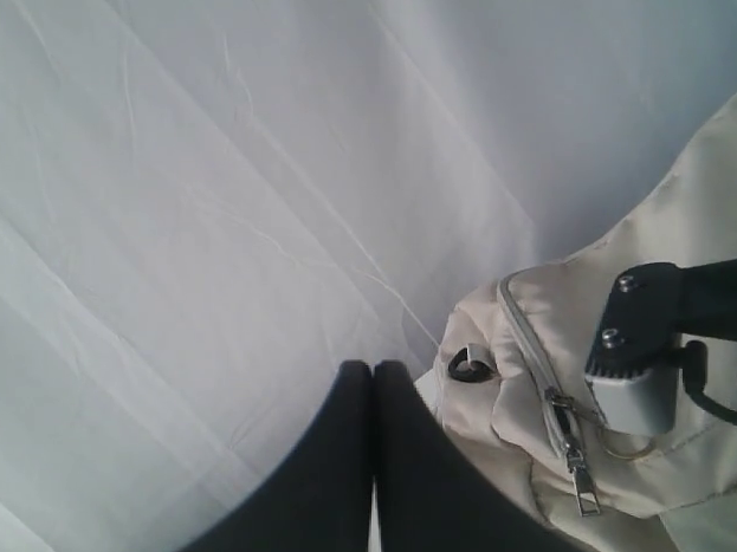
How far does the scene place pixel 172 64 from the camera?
0.703 metres

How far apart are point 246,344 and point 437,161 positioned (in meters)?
0.367

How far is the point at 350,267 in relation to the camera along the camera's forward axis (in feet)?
2.698

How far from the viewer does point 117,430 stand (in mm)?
787

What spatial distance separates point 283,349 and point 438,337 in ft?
0.755

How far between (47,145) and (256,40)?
0.918 feet

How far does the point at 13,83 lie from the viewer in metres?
0.664

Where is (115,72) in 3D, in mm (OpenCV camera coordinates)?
(-302, -243, 688)

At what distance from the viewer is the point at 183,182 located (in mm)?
738

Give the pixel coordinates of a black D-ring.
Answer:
(469,367)

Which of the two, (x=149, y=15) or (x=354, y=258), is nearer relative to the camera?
(x=149, y=15)

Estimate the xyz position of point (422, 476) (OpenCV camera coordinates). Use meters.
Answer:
(0.007, 0.026, 0.077)

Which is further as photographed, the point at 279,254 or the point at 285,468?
the point at 279,254

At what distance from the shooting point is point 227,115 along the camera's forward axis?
0.734 metres

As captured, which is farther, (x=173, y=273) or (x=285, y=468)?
(x=173, y=273)

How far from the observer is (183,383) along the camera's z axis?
0.794 m

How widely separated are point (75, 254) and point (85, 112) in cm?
17.4

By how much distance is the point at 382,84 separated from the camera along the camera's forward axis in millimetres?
774
